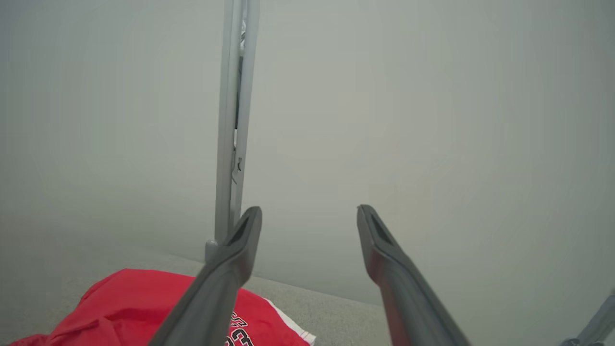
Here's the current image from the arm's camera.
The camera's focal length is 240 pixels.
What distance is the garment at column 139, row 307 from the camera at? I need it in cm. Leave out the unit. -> 22.8
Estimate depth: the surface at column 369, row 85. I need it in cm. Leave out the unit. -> 49.7
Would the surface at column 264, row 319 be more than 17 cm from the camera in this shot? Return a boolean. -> True
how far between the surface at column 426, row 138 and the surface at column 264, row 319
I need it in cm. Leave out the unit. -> 46.1
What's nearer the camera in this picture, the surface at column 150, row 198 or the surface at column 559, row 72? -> surface at column 559, row 72
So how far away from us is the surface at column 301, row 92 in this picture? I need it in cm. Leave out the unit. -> 52.9
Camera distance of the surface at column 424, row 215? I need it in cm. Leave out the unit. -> 54.9
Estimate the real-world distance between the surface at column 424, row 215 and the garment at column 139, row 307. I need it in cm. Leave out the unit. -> 54.5
